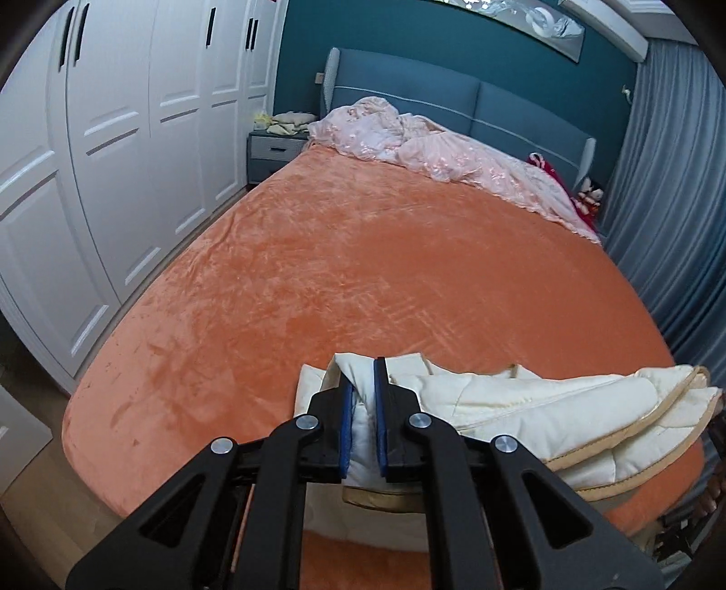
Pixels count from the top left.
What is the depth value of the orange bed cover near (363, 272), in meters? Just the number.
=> 0.587
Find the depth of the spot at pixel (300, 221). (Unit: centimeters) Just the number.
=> 69.7
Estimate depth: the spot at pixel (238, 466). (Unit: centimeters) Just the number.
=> 6.3
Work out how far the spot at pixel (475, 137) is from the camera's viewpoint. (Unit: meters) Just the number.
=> 1.474
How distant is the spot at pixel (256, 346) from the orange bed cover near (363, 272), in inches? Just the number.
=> 10.9
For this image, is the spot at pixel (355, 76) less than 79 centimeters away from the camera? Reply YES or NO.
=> NO
